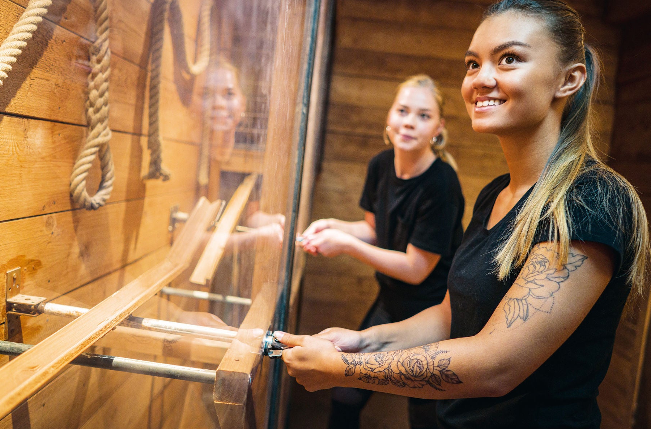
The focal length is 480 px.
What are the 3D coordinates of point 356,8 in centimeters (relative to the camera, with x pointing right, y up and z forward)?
(17, 115, 268)

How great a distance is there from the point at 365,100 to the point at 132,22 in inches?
70.9

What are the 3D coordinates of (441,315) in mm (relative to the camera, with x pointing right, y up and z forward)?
(222, -192, 928)

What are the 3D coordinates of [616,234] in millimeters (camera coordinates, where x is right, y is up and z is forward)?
(380, -25, 638)

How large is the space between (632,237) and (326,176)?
2.15 m

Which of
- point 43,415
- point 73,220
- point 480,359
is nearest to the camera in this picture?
point 480,359

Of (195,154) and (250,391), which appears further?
(195,154)

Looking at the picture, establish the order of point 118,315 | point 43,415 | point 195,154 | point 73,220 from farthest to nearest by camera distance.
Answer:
point 195,154 > point 73,220 > point 43,415 > point 118,315

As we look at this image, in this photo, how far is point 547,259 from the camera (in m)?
0.66

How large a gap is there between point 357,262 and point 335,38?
1.25 m

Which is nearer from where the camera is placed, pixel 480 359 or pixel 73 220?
pixel 480 359

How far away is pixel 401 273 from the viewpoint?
1273 millimetres

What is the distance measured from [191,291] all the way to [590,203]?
2.08 feet

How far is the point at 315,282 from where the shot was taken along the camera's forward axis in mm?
2805

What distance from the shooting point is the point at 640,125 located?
248 centimetres

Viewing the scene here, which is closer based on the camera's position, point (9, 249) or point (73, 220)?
point (9, 249)

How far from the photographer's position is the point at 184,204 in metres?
1.27

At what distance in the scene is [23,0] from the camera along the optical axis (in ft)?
2.24

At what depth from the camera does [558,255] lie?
0.65m

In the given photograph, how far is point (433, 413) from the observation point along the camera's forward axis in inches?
59.6

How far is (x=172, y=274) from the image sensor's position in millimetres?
759

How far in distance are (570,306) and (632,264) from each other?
119mm

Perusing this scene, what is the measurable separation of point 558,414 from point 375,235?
0.91 metres
